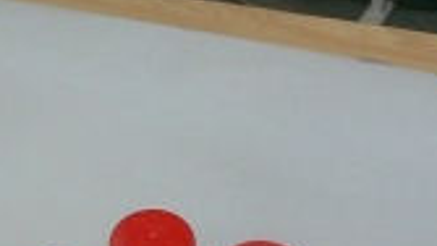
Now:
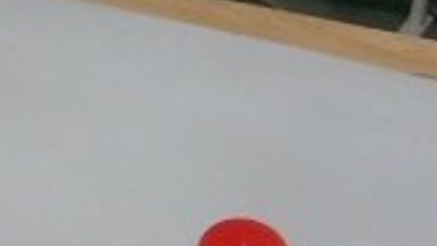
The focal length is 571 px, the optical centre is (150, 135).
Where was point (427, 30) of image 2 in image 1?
[389, 16]
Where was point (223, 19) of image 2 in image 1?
[176, 15]
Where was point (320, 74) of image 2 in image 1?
[267, 64]
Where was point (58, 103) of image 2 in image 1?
[13, 106]
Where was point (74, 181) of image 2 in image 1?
[28, 182]
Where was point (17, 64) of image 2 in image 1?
out of view
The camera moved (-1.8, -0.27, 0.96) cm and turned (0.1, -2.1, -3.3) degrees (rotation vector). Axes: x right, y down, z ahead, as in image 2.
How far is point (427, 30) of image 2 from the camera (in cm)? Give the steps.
Match in image 1: (389, 16)
Lens distortion: small
With the camera's turn undone = (389, 16) rotated by (-0.1, 2.1, 3.3) degrees = (420, 30)
Shift in x = 420 − 427 = -7 px, too small to triangulate
Depth ≈ 171.6 cm
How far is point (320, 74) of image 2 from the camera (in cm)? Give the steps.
Match in image 1: (267, 64)
Lens distortion: small
With the camera's turn undone = (267, 64) rotated by (-0.1, 2.1, 3.3) degrees = (293, 72)
Shift in x = 293 − 320 = -27 px
Pixels from centre = 293 − 150 = 143 px
Depth = (focal length × move right − pixels from centre × move ahead) / shift = (571 × (-1.8) − 143 × 0.96) / (-27) = (-1027.8 − 137.28) / (-27) = -1165.08 / (-27) = 43.2 cm
